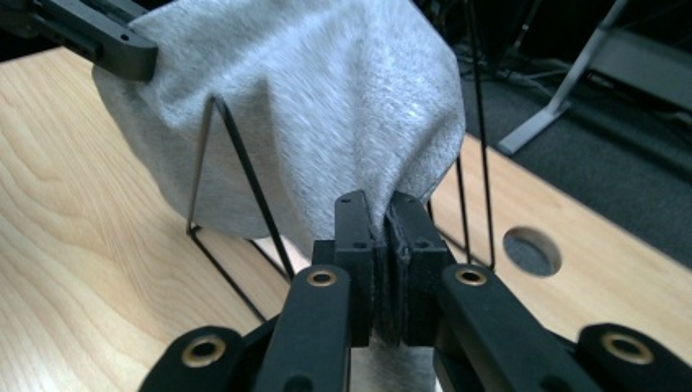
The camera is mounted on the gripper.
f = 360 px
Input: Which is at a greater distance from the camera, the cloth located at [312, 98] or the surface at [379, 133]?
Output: The cloth located at [312, 98]
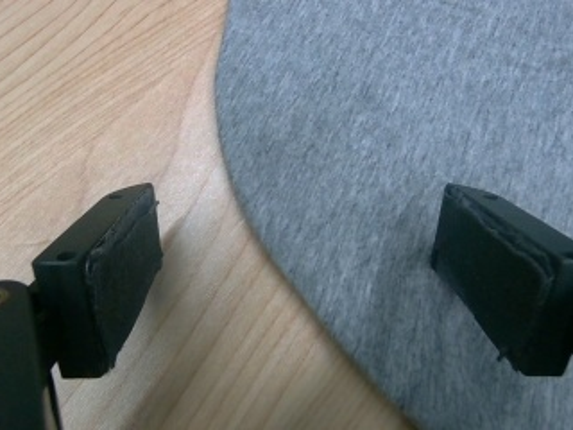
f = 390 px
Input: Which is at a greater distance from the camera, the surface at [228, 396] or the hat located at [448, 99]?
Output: The hat located at [448, 99]
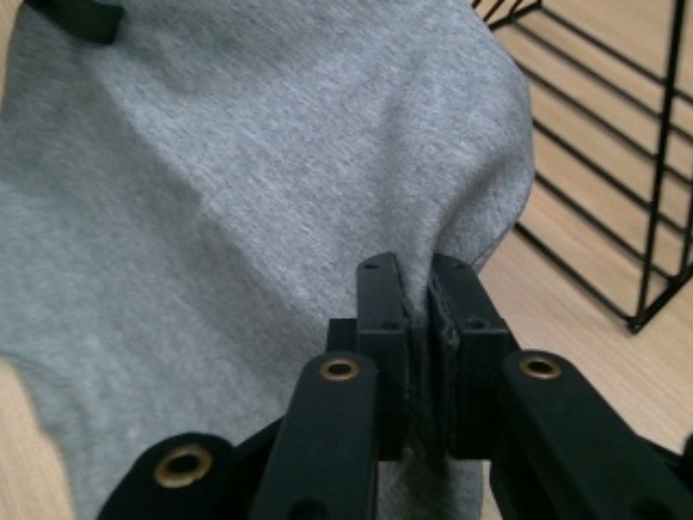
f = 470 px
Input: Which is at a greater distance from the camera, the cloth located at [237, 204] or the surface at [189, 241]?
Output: The surface at [189, 241]
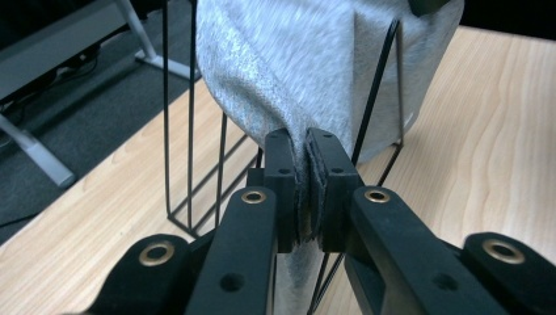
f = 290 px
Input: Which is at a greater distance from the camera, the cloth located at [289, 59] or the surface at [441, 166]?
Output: The surface at [441, 166]
